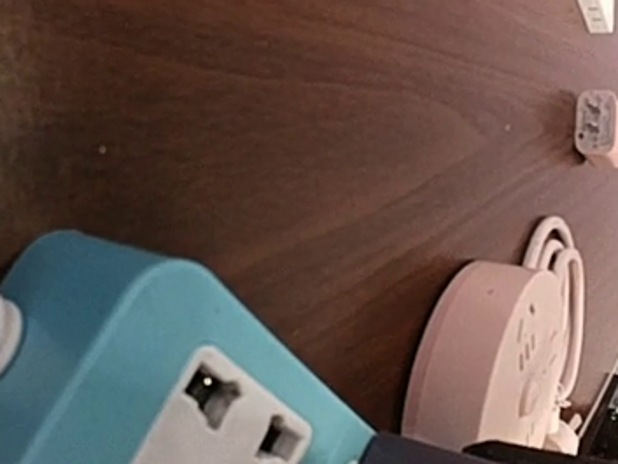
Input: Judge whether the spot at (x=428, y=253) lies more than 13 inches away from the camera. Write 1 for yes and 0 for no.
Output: 0
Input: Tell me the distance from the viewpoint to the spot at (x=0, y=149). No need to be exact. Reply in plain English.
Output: About 3 inches from the camera.
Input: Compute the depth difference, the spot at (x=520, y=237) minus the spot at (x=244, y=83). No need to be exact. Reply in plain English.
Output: It's 6 inches deeper.
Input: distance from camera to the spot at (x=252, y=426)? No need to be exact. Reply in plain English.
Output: Approximately 3 inches.
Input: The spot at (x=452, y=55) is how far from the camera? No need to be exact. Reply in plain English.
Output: It's 8 inches away.
